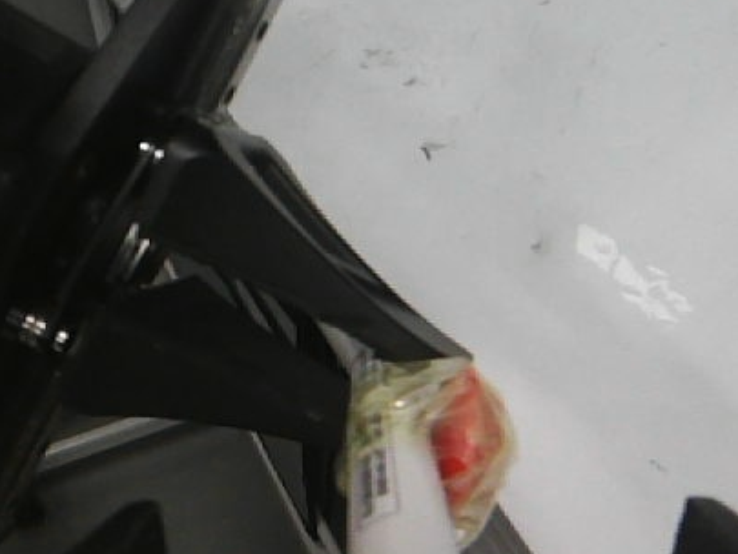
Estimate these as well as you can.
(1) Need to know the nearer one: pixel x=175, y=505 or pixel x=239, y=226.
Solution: Pixel x=239, y=226
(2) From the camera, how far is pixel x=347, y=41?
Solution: 41 centimetres
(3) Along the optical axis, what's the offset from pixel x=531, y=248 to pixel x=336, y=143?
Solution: 9 centimetres
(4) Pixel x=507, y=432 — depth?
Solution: 18 centimetres
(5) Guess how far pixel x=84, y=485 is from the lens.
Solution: 139 centimetres
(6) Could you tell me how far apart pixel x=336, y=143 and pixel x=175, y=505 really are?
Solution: 102 centimetres
